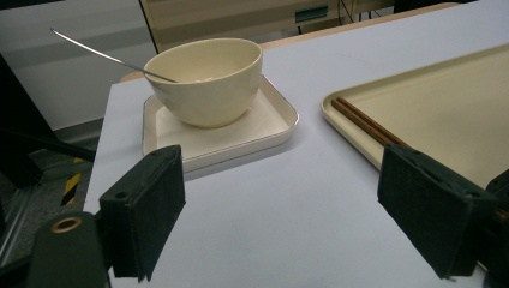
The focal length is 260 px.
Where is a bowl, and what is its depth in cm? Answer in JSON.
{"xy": [213, 66], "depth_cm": 31.7}
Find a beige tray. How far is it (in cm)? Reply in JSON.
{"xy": [438, 105], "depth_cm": 26.9}
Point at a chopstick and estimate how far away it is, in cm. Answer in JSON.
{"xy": [359, 117], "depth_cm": 25.9}
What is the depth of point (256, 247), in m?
0.17
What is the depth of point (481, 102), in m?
0.26
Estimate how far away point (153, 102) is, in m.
0.32
